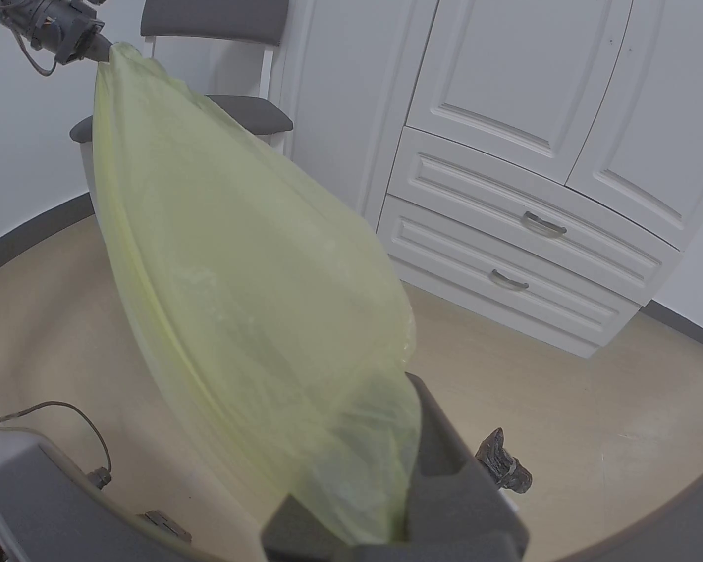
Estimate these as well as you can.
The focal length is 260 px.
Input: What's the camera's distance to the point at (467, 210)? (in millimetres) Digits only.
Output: 566
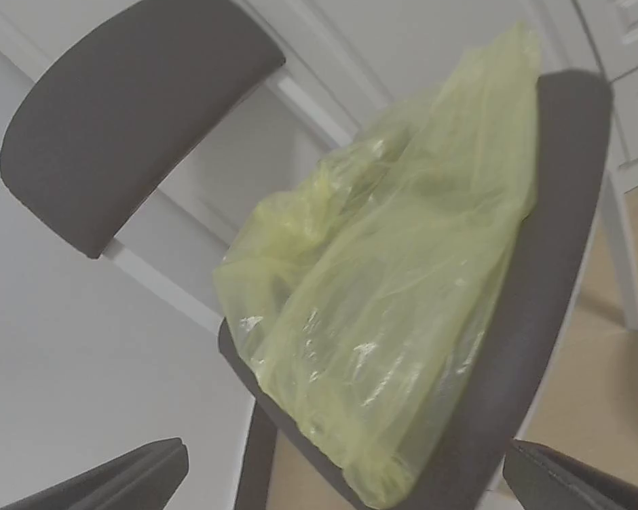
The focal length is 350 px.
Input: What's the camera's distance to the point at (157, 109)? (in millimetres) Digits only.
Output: 394
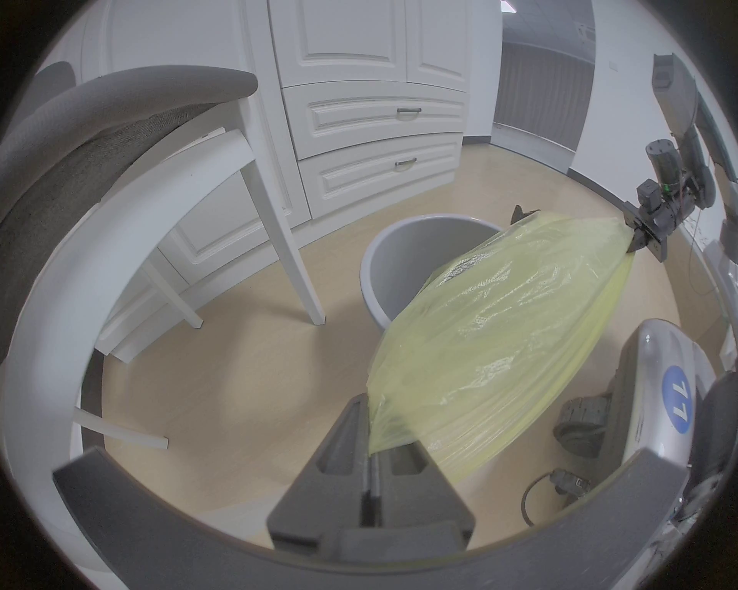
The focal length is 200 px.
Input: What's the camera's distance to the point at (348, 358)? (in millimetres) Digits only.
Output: 389
